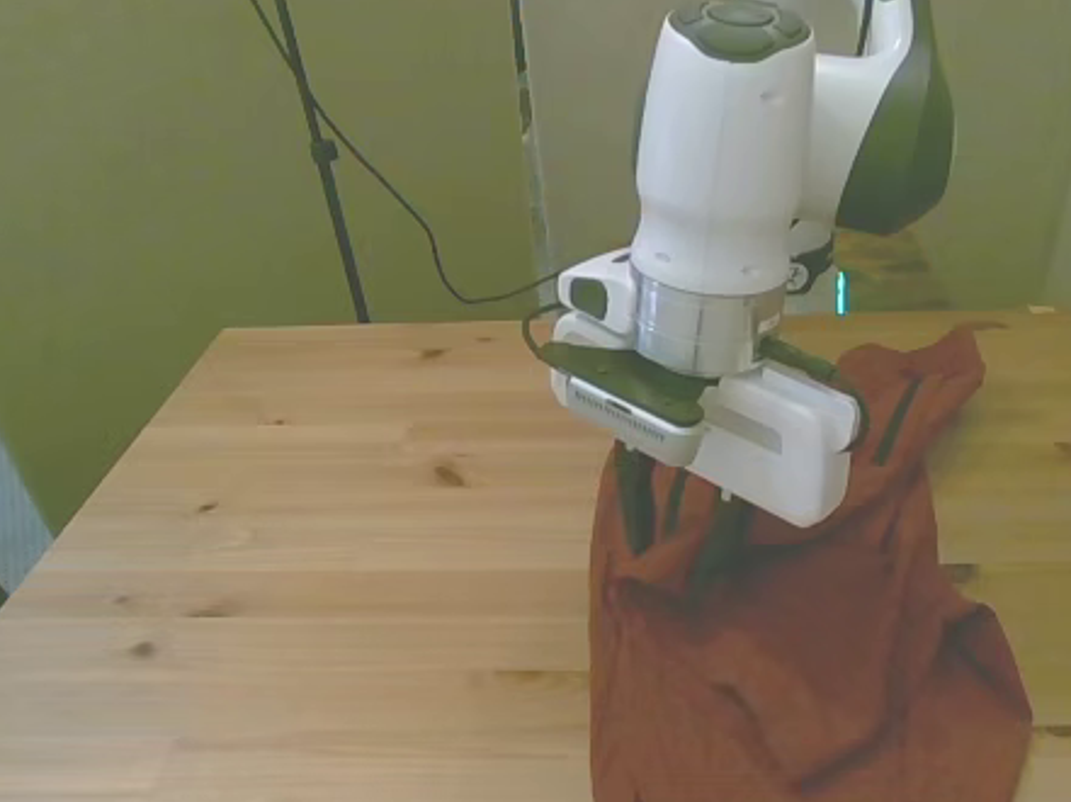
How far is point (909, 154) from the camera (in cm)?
52.0
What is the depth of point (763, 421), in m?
0.52
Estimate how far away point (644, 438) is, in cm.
58.6
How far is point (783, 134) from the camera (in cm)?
45.6
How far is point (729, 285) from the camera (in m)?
0.49
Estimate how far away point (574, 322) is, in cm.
57.6
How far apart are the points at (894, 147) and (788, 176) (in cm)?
8.8
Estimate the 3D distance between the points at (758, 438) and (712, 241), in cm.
11.7
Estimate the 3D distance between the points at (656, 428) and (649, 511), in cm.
9.1
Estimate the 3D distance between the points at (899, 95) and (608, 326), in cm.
20.4
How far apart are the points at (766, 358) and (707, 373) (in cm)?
3.4
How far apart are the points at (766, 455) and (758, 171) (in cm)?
15.7
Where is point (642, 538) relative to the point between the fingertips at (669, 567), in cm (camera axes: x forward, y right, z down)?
1.1, -1.8, -1.8
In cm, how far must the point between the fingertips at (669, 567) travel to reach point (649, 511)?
3.9
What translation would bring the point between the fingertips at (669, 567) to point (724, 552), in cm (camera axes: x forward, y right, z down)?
-3.7, 3.4, -1.6
